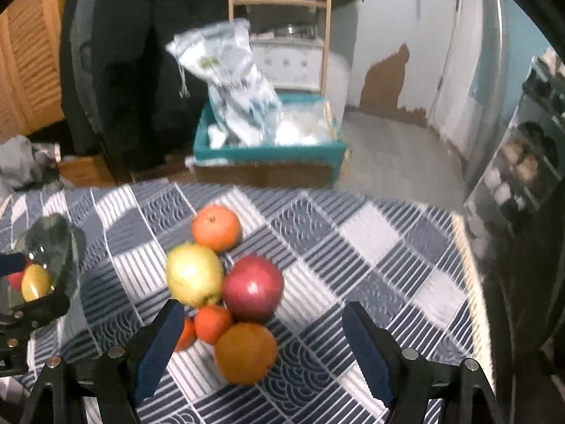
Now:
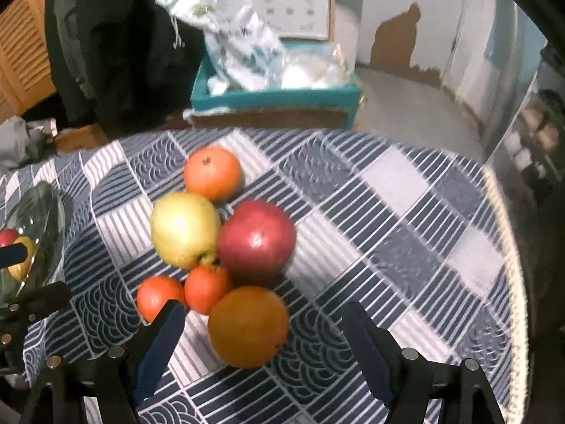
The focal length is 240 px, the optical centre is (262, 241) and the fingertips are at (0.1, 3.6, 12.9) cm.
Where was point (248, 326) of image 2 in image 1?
[247, 351]
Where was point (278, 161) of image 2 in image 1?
[270, 218]
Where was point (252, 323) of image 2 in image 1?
[250, 347]
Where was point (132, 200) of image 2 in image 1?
[145, 244]
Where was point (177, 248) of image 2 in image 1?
[189, 291]
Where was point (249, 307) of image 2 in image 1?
[247, 336]
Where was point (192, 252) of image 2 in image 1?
[201, 294]
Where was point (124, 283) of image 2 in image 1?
[138, 316]
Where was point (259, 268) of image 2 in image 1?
[255, 308]
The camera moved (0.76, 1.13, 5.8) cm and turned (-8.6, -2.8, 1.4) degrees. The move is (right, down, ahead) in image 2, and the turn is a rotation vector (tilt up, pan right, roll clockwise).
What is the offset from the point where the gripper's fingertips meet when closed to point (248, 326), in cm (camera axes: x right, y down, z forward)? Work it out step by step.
Match in image 1: (247, 351)
Lens distortion: too large to triangulate
Estimated depth ≈ 15.5 cm
Right of the camera ≈ -1.0 cm
Down from the camera ≈ 5.7 cm
Offset = (right, down, depth) − fingertips = (-1.0, 5.7, 15.5) − (0.1, 3.6, 12.9) = (-1.1, 2.1, 2.6) cm
Between the fingers? no
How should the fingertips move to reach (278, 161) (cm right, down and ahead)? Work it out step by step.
Match in image 1: (270, 218)
Lens distortion: too large to triangulate
Estimated depth ≈ 27.7 cm
Right of the camera ≈ 1.8 cm
Down from the camera ≈ -9.7 cm
Offset = (right, down, depth) − fingertips = (1.8, -9.7, 27.7) − (0.1, 3.6, 12.9) = (1.7, -13.3, 14.8) cm
Between the fingers? no
